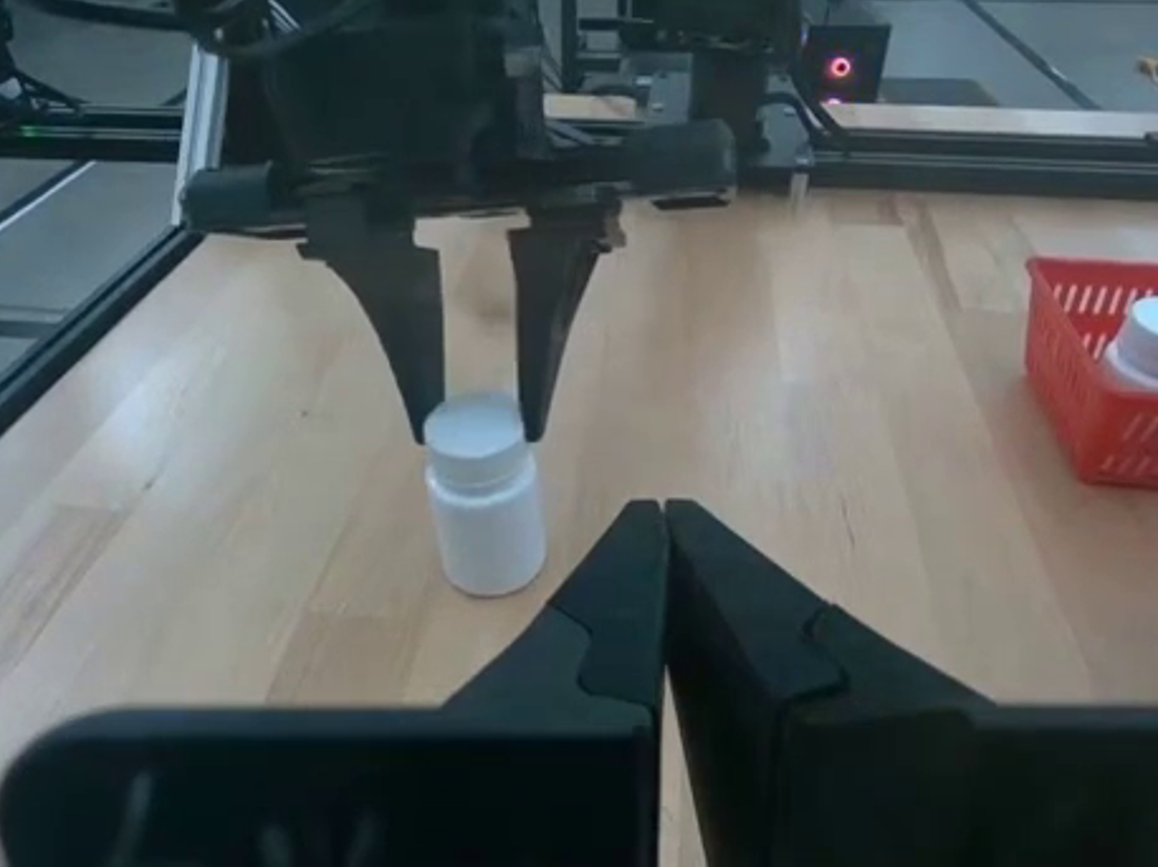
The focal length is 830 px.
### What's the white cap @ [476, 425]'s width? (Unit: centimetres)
3.2

